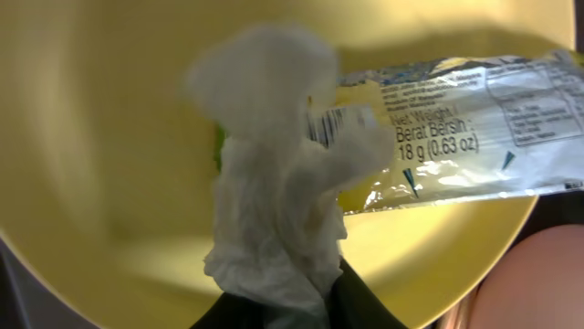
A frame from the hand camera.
Q: Which direction, left or right, aligns the end effector with the yellow plate @ (x=106, y=141)?
A: From the hand's current position, the yellow plate @ (x=106, y=141) is to the left.
Q: In this wrist-cam shot, should you move up or down to point straight at the yellow plate @ (x=106, y=141)?
A: Per the wrist feed, pointing the jaws at the yellow plate @ (x=106, y=141) needs a move up.
Q: How far away along the pointing direction is the yellow plate @ (x=106, y=141) from the gripper fingertips in centimetres?
A: The axial distance from the jaws to the yellow plate @ (x=106, y=141) is 1.5 cm.
